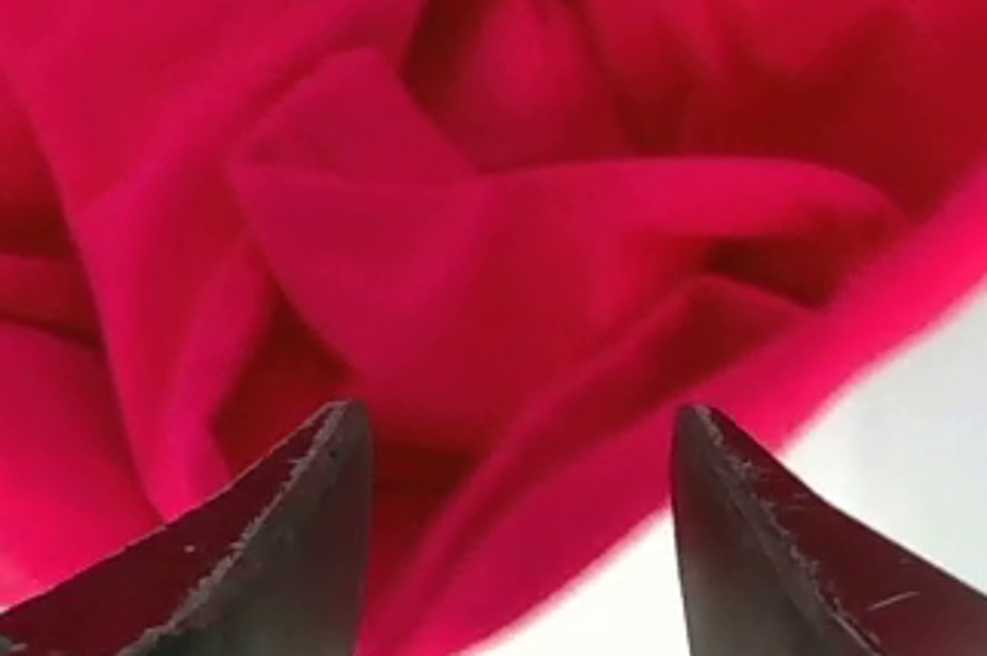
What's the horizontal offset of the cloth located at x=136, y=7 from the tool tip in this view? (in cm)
6.6 cm left

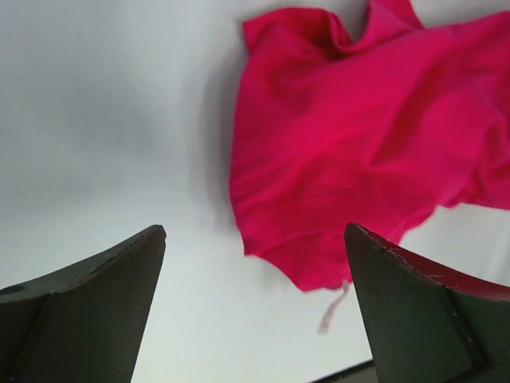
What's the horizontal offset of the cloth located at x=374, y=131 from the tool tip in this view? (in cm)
7.9 cm right

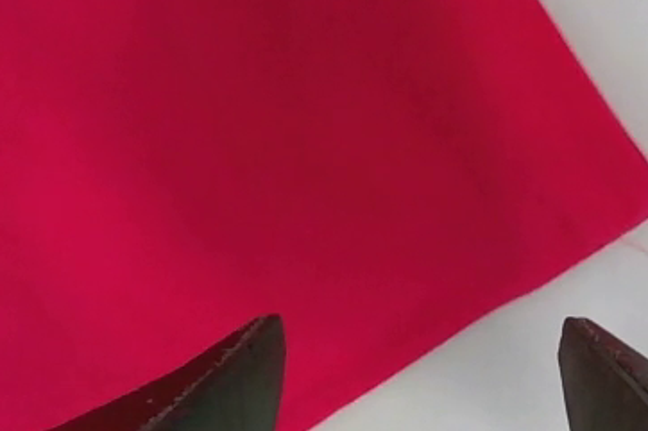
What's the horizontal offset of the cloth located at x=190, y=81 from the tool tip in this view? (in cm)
5.8 cm left

